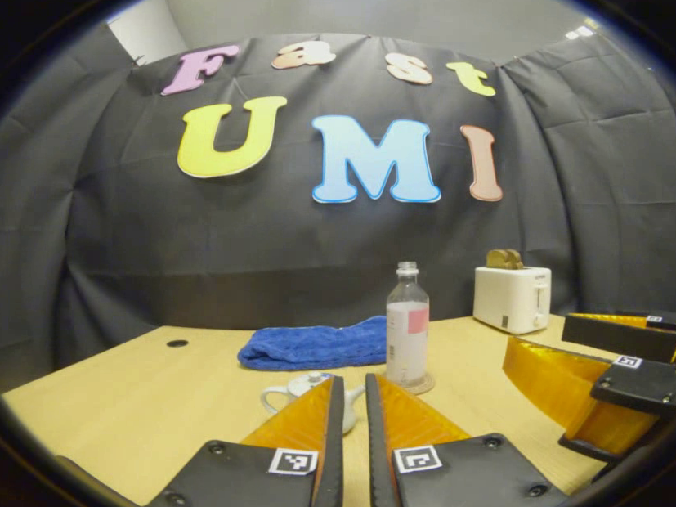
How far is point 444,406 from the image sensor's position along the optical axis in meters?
0.26

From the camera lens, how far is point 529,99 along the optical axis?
622 millimetres

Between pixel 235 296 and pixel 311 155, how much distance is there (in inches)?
19.65

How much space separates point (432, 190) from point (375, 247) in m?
0.26

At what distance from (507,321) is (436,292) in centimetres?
23.9

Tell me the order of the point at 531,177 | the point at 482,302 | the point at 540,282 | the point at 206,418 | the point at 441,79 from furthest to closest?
the point at 441,79 → the point at 531,177 → the point at 482,302 → the point at 540,282 → the point at 206,418

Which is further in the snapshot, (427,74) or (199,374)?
(427,74)

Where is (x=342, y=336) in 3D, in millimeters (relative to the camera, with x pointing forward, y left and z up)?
(533, -9, -201)

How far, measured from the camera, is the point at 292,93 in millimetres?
732

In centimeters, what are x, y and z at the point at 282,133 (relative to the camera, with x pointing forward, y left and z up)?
(71.0, 17.2, 41.5)

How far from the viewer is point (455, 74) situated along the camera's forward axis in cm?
75.6

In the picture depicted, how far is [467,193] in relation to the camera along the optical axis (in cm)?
69.6

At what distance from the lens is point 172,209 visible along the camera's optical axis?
651mm

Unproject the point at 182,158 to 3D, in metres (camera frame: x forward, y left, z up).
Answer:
(0.654, 0.479, 0.336)

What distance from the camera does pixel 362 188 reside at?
2.314ft

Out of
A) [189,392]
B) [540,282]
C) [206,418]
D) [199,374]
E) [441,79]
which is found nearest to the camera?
[206,418]

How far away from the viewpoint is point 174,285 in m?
0.65

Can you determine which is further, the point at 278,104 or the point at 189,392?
the point at 278,104

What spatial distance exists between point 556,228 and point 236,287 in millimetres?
1003

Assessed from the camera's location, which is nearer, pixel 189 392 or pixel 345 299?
pixel 189 392

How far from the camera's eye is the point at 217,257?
0.66 meters

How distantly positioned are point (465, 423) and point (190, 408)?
35.2 centimetres

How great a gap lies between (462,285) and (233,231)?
0.66 m
